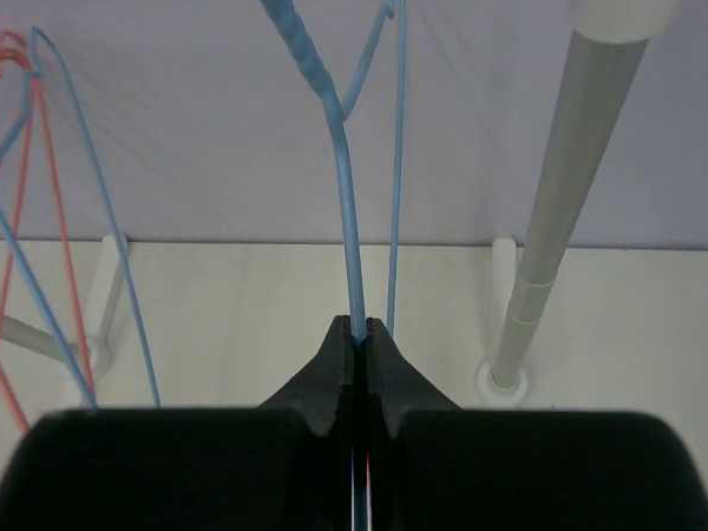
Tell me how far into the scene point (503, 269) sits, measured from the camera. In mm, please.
Around 576 millimeters
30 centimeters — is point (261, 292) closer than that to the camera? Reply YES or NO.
NO
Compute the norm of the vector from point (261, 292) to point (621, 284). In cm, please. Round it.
Around 47 centimeters
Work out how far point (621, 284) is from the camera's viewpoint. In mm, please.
Around 564 millimeters
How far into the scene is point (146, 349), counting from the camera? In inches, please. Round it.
Around 24 inches
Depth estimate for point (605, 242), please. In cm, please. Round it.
Around 58 centimeters
